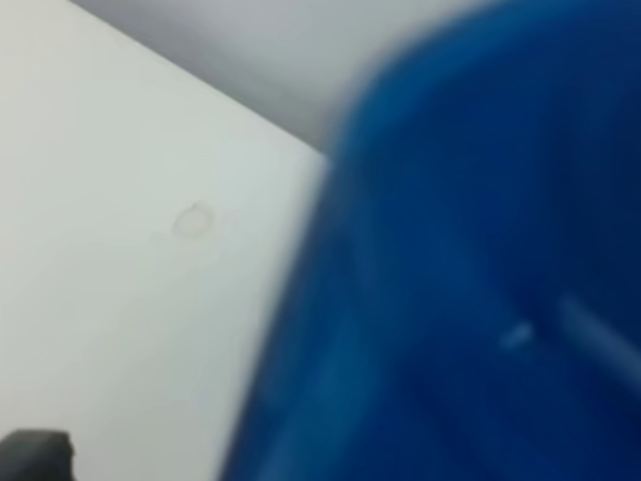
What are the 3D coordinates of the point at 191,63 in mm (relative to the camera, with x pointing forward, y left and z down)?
(293, 33, -45)

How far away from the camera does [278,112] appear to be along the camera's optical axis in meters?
0.284

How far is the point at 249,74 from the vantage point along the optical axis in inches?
11.08

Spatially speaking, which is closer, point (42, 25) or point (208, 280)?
point (208, 280)

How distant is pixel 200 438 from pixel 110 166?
0.234ft

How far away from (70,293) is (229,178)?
0.146 ft

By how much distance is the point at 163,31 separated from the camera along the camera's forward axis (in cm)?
29.1

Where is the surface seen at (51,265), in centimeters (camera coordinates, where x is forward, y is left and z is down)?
(24.3, 5.6, 0.5)

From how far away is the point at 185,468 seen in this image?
21.7cm

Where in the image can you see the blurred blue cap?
(624, 306)

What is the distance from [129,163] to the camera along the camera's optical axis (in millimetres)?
260

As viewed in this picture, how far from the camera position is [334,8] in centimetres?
24.8

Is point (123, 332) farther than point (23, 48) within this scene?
No

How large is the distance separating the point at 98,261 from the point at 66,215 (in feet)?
0.047

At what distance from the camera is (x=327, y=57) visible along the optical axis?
0.261 metres

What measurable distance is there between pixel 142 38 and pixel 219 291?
89mm

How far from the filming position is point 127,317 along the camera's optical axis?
0.236 m
